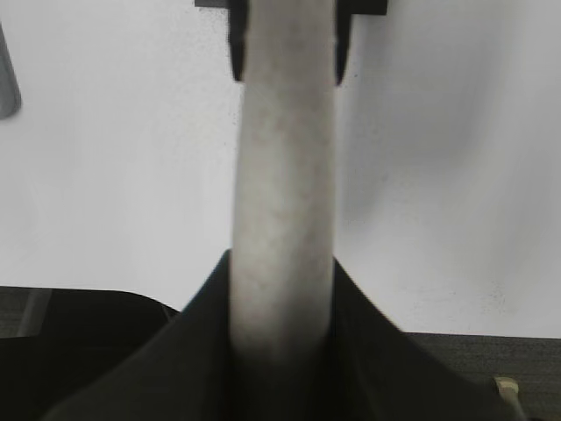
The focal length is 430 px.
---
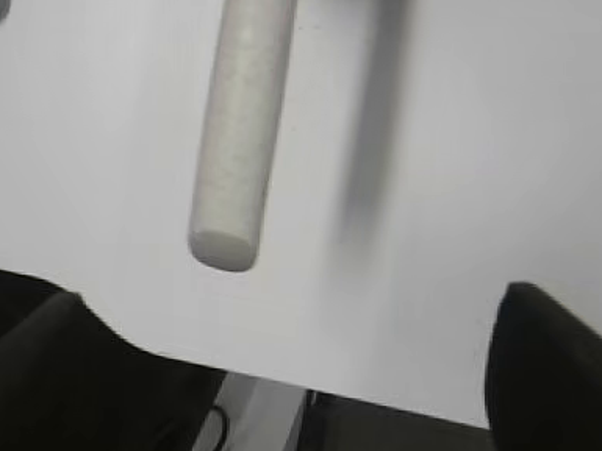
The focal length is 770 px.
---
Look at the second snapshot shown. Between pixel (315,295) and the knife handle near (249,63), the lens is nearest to the knife handle near (249,63).
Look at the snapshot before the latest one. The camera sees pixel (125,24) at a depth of 18.5 centimeters.
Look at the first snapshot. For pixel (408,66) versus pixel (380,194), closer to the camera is pixel (408,66).
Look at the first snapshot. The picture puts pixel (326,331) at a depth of 9.0 centimeters.
